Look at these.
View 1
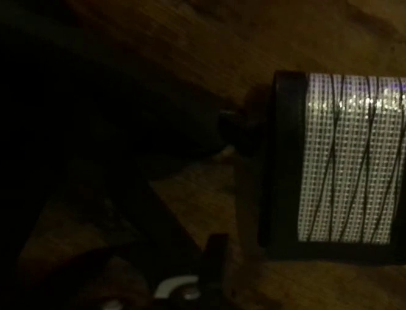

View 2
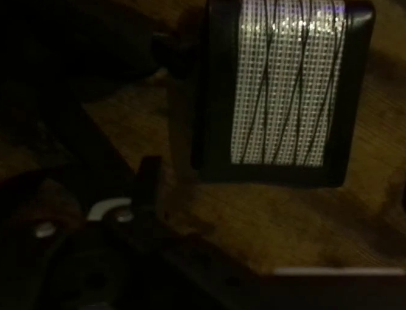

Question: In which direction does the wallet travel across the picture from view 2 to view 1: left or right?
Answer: right

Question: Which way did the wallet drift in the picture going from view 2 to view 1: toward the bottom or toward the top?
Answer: toward the bottom

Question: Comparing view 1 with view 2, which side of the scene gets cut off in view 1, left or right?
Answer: right

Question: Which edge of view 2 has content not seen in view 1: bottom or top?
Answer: bottom

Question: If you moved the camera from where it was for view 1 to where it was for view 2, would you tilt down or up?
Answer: down

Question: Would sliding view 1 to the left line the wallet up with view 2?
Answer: yes

